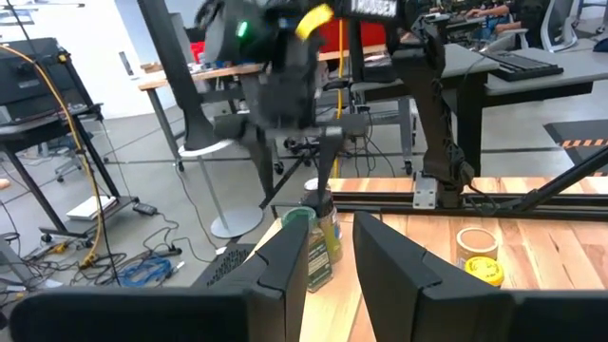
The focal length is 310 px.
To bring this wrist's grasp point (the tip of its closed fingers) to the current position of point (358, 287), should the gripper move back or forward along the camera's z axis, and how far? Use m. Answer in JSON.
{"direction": "forward", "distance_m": 0.293}

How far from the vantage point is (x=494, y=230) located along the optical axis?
647 mm

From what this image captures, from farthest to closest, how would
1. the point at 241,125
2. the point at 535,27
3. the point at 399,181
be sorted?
the point at 535,27
the point at 399,181
the point at 241,125

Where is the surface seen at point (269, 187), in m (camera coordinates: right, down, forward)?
(-0.046, 0.016, 0.379)

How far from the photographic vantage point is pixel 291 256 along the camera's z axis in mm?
72

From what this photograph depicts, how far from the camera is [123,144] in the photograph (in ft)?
15.639

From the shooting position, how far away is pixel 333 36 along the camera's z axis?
2.049 meters

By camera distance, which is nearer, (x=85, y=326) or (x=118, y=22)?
(x=85, y=326)

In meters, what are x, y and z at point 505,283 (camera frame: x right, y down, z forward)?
(0.346, 0.189, 0.528)

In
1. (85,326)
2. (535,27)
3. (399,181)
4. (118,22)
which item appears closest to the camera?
(85,326)

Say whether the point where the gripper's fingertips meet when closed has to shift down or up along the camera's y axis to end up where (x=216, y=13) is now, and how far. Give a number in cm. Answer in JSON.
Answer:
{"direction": "up", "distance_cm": 19.3}

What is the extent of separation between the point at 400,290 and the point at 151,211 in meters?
2.981

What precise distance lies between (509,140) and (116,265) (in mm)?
3178

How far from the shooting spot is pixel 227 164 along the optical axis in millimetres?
3379

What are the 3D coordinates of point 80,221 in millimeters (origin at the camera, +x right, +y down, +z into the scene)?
(-1940, 405, 2612)

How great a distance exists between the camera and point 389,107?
239.9cm

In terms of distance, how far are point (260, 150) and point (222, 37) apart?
5.01 inches

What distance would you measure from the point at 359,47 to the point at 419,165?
5.400ft

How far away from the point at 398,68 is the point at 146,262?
6.967 ft

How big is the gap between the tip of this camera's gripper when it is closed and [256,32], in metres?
0.280

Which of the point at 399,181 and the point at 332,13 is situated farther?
the point at 399,181

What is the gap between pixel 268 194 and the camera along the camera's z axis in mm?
388

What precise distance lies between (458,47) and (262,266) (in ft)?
4.868

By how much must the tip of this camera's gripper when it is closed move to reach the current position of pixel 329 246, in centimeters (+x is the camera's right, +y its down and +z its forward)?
(2.1, 8.1, 31.8)

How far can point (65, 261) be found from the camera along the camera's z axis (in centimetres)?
229.3

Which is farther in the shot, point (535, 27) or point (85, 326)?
point (535, 27)

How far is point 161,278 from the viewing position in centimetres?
189.6
